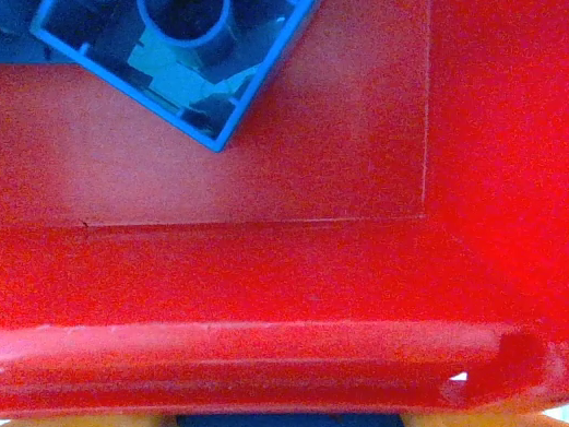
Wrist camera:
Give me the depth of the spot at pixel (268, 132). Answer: 87mm or so.
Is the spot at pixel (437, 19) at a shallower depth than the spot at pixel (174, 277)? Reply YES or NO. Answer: NO
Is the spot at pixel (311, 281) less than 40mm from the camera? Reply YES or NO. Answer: NO
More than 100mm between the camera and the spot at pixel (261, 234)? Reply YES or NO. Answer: NO
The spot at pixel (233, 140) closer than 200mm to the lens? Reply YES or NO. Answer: YES
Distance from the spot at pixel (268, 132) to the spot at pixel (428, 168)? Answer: That's roughly 33mm.
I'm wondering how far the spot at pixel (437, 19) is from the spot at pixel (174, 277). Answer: ~68mm
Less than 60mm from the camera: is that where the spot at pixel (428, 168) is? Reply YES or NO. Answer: NO
